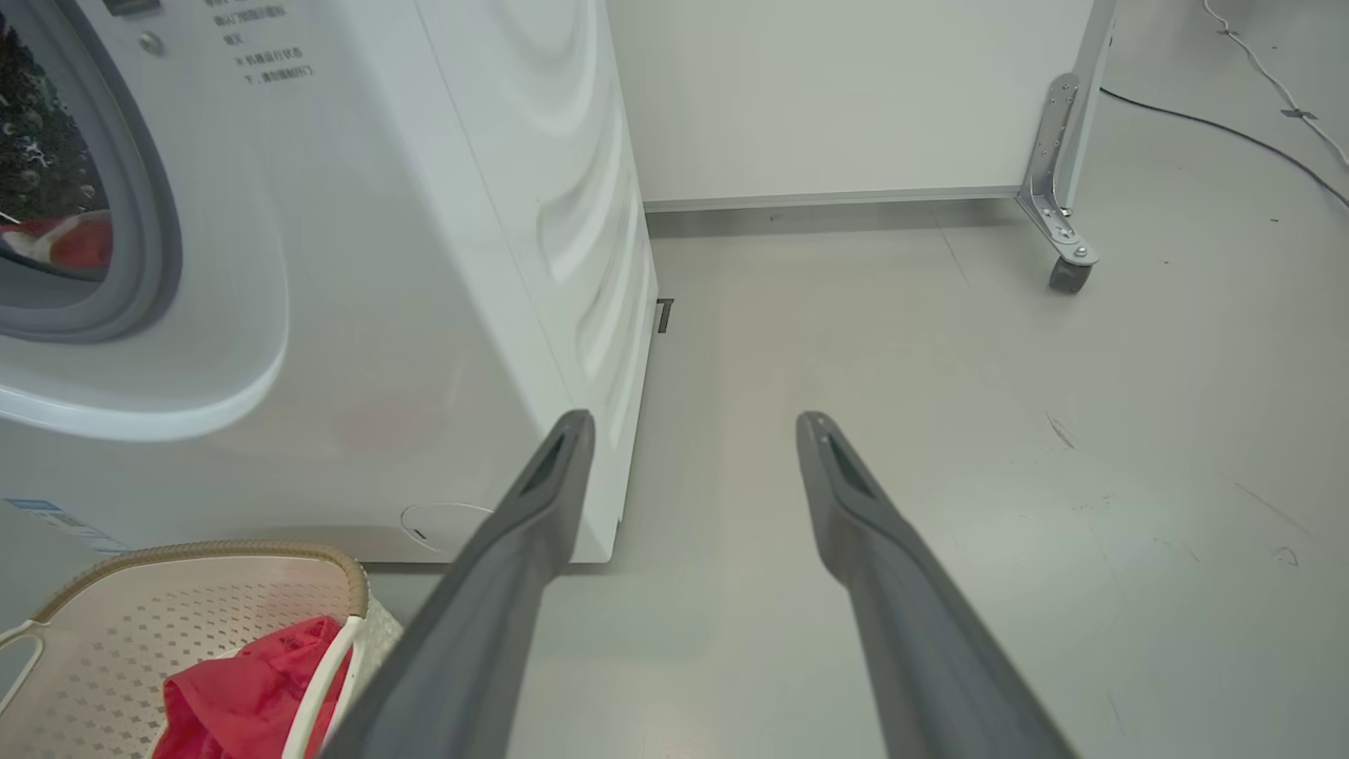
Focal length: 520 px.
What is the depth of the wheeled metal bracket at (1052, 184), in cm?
69.5
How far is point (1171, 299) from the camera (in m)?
0.64
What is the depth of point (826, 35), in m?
0.64
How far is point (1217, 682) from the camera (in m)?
0.34
